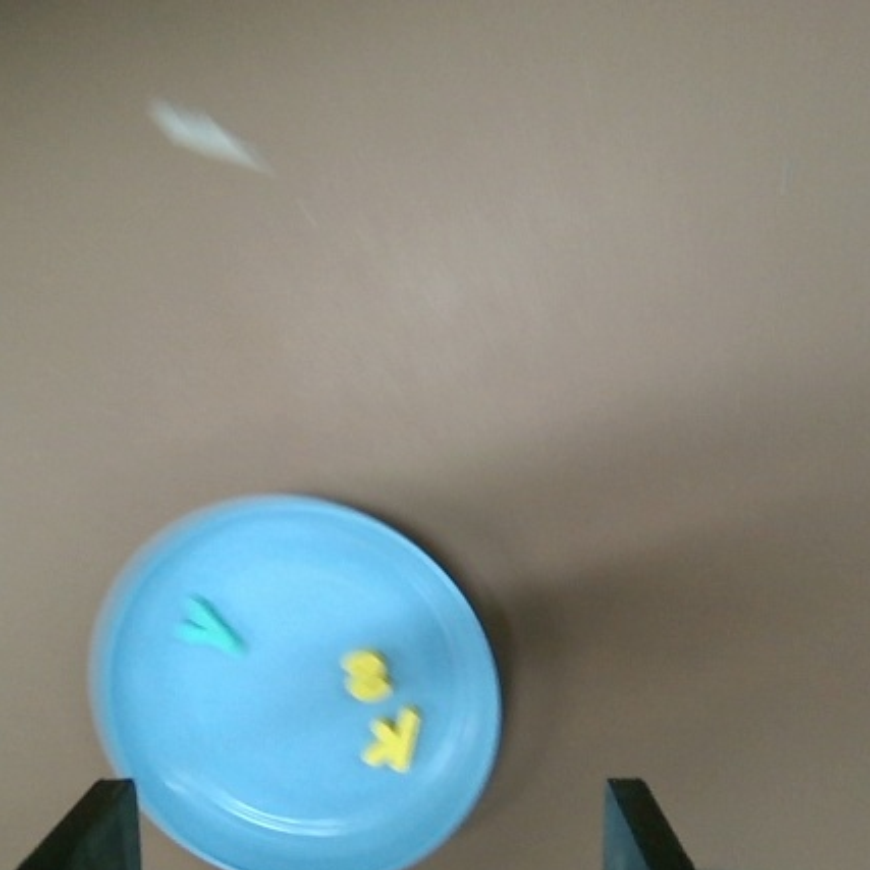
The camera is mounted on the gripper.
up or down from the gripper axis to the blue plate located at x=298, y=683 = down
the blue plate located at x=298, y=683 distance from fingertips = 23.7 centimeters
